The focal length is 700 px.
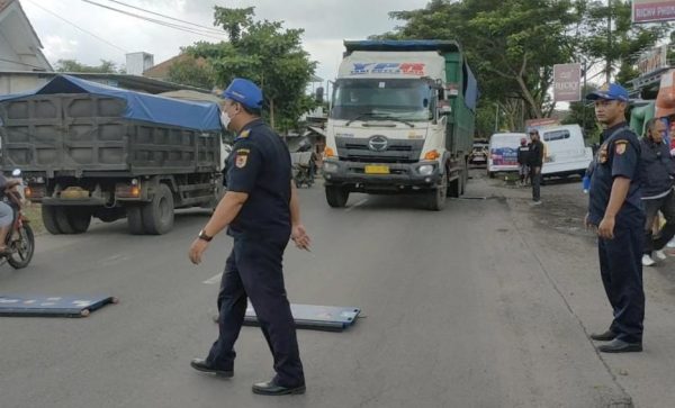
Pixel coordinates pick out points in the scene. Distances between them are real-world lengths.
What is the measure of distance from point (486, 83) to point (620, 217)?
33.7m

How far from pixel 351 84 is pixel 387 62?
97cm

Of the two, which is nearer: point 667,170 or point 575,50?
point 667,170

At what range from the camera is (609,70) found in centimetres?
3250

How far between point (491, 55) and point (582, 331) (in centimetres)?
3180

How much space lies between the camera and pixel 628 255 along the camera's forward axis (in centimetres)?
505

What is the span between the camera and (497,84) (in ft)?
123

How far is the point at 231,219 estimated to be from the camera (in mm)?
4090

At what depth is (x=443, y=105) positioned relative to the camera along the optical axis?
47.5ft

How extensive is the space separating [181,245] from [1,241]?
115 inches

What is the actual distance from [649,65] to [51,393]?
18.5m

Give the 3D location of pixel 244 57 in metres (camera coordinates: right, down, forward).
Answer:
(-3.67, -5.78, 27.64)

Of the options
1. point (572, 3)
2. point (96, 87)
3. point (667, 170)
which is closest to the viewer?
point (667, 170)

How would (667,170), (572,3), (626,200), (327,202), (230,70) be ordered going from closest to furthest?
1. (626,200)
2. (667,170)
3. (327,202)
4. (230,70)
5. (572,3)

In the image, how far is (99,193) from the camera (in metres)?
11.0

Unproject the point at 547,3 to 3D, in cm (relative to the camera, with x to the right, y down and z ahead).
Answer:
(985, -940, 3281)

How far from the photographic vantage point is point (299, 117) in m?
31.8

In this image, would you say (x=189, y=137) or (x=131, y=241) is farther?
(x=189, y=137)

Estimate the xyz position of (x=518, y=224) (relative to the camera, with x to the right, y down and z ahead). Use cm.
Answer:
(338, 38, 1309)

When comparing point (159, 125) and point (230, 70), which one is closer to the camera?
point (159, 125)

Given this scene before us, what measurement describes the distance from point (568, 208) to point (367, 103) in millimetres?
5590

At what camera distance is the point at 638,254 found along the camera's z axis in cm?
511

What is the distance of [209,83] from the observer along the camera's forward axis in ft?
143
